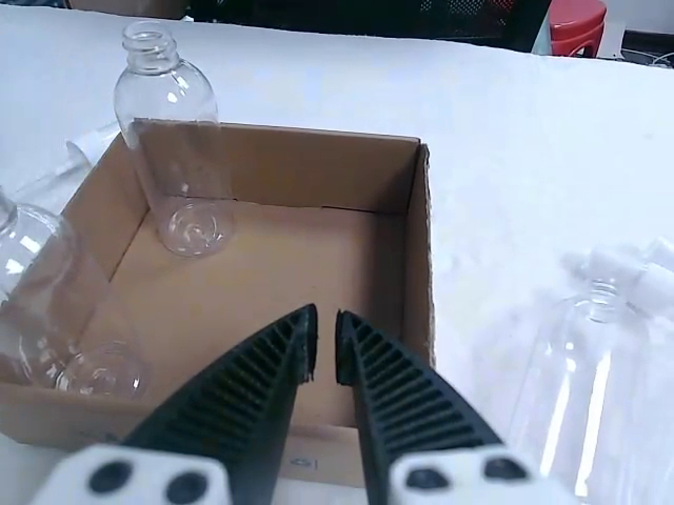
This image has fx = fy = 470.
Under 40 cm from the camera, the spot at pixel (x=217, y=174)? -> yes
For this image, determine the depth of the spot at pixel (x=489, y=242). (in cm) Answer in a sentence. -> The spot at pixel (x=489, y=242) is at a depth of 28 cm.
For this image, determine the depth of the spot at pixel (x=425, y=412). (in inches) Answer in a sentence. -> The distance from the camera to the spot at pixel (x=425, y=412) is 4 in.
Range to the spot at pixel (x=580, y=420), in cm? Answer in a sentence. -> Seen from the camera, the spot at pixel (x=580, y=420) lies at a depth of 21 cm.
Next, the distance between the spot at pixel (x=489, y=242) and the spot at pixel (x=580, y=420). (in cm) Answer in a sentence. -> distance from the spot at pixel (x=489, y=242) to the spot at pixel (x=580, y=420) is roughly 11 cm
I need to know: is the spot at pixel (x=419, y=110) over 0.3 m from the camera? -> yes
